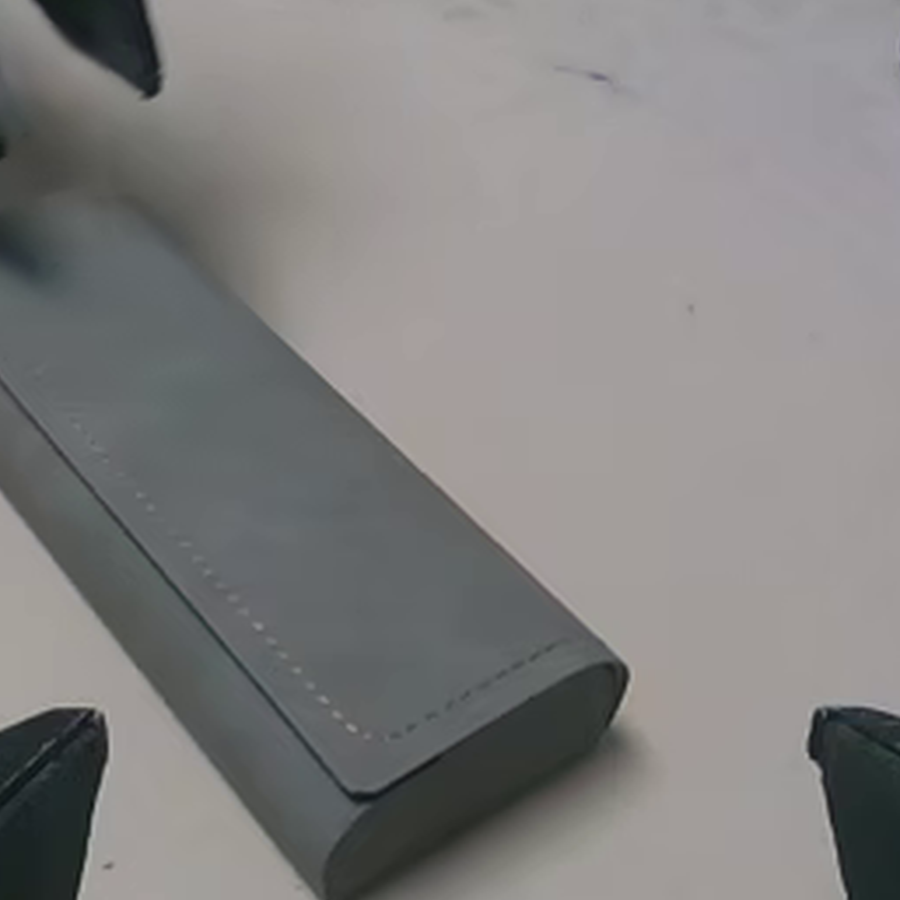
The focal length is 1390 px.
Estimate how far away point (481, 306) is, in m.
0.306
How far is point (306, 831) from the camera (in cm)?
19.9
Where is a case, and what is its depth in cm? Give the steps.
Position in the image: (246, 555)
Edge pixels: (101, 619), (360, 415)
Span in pixels = √((360 − 101)² + (619 − 415)²) = 330 px
Physical span ≈ 5.6 cm
Distance from the camera = focal length × physical span / span in pixels = 1390 × 5.6 / 330 = 23.6 cm
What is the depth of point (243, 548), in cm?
21.6
